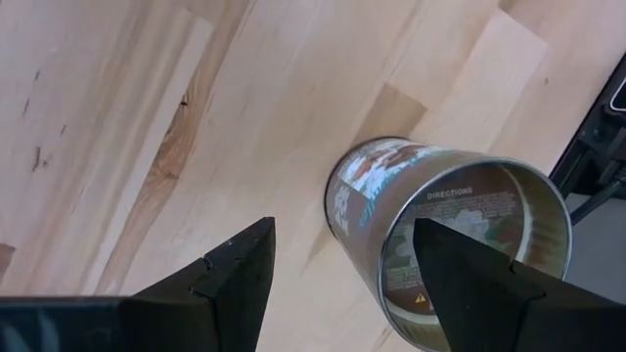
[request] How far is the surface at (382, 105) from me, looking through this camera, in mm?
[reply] 184 mm
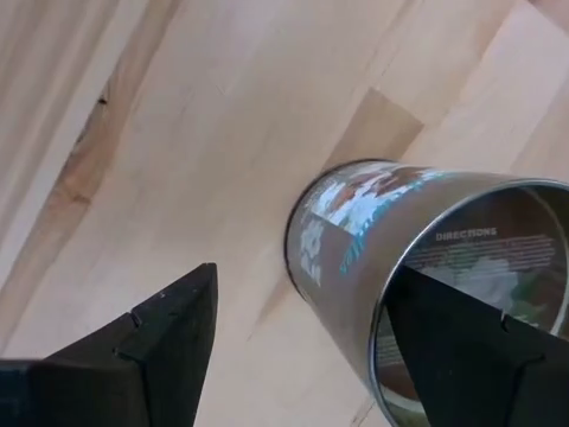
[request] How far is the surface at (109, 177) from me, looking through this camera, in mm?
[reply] 153 mm
